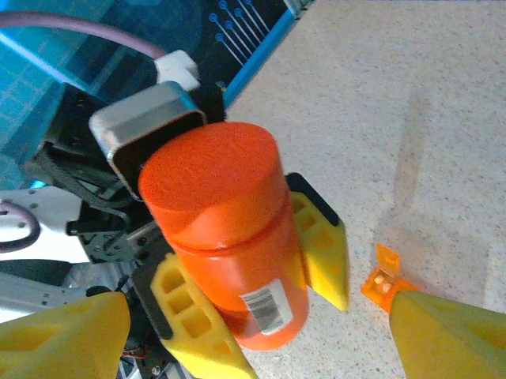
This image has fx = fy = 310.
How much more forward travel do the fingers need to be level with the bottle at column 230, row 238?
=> approximately 14 millimeters
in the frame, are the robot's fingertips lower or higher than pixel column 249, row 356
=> higher
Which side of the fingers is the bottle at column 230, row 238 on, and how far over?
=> 9 millimeters left
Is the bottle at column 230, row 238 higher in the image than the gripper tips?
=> yes
